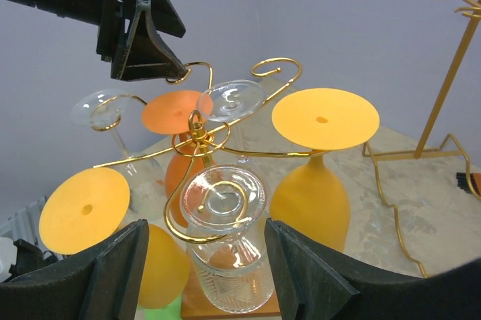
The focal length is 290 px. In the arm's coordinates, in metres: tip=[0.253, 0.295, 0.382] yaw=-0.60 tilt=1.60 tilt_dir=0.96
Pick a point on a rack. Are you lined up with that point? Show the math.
Rack: pixel (195, 133)
Spot straight below the gripper: below the image
Gap right in the image ≈ -0.017 m
Gap up in the image ≈ 0.136 m
Image right, in the arm's axes = (cos(yaw), sin(yaw)) = (cos(-0.60), sin(-0.60)) = (0.825, -0.565)
Image up, in the arm's axes = (-sin(yaw), cos(yaw)) = (0.565, 0.825)
Move = gap right × image right + gap up × image up = -0.017 × (0.825, -0.565) + 0.136 × (0.565, 0.825) = (0.063, 0.122) m
Goal = tip + move = (0.253, 0.295) + (0.063, 0.122) = (0.316, 0.417) m
Distance to move = √(0.063² + 0.122²) = 0.137 m
Lined up (within 0.02 m)? 0.137 ≥ 0.02, so no
